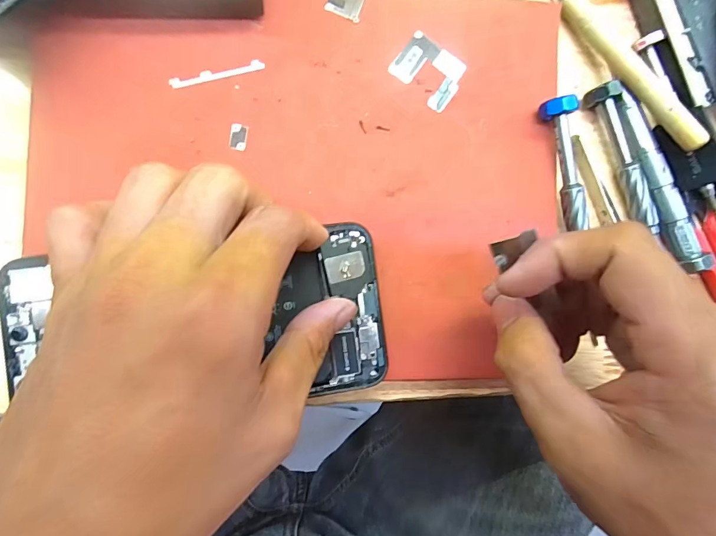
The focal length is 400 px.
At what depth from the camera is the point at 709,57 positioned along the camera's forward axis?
225 mm

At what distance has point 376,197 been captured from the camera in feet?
0.641

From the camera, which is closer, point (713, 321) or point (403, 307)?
point (713, 321)

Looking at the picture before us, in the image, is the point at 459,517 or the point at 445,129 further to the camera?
the point at 459,517

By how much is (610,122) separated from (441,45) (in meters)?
0.098

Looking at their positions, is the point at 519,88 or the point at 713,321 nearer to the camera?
the point at 713,321

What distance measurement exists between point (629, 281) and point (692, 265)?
0.124 meters

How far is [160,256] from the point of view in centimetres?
10.8

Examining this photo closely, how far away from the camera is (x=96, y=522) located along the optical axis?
3.72 inches

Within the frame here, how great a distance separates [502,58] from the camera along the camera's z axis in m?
0.204

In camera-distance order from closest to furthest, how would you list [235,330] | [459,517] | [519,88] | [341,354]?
[235,330] < [341,354] < [519,88] < [459,517]

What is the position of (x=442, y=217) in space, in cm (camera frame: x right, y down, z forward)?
(4.2, -2.5, 20.0)

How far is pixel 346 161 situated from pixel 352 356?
93mm

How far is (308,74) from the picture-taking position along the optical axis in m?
0.191

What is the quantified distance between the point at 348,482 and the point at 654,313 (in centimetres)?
33.0

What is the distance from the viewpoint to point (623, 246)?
0.124 meters

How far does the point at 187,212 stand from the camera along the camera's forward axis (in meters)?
0.119

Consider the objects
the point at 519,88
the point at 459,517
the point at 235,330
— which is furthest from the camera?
the point at 459,517

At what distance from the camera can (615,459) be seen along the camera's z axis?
125 mm

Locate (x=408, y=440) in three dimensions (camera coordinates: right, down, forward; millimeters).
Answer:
(46, 157, 363)

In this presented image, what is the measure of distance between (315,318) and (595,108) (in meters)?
0.189

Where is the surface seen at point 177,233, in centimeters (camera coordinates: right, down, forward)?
(-5.2, -1.0, 11.4)

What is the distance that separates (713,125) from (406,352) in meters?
0.194
